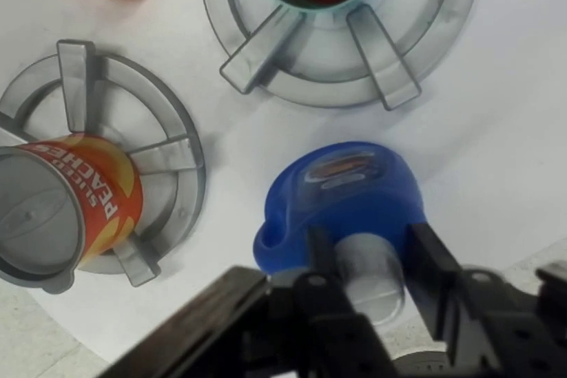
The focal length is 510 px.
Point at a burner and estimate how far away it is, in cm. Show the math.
Location: (350, 54)
Edge pixels: (216, 34), (457, 34)
Apparent span = 457 - 216 = 241 px
Actual span ≈ 11.9 cm
Distance = focal length × actual span / apparent span = 510 × 11.9 / 241 = 25.2 cm
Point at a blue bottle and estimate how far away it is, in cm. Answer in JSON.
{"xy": [347, 189], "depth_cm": 18.4}
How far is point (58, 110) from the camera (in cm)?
29.3
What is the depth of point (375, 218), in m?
0.168
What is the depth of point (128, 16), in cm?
27.1
